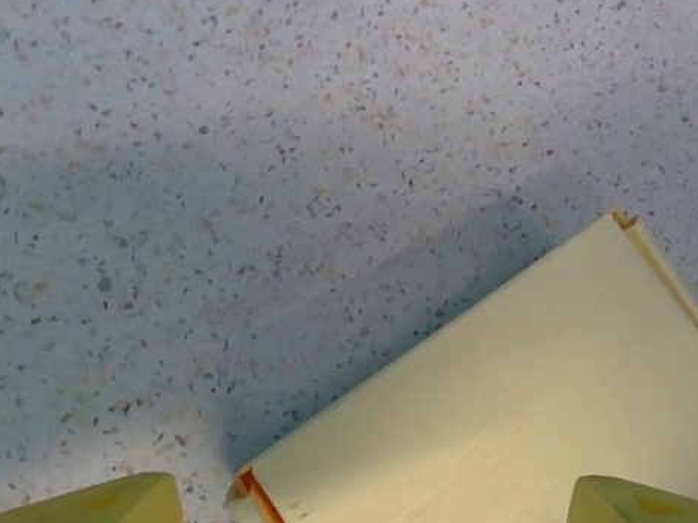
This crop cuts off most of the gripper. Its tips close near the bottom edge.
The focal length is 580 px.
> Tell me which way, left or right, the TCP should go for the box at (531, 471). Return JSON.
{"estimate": "right"}
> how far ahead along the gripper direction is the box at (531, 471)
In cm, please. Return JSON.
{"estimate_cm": 5.4}
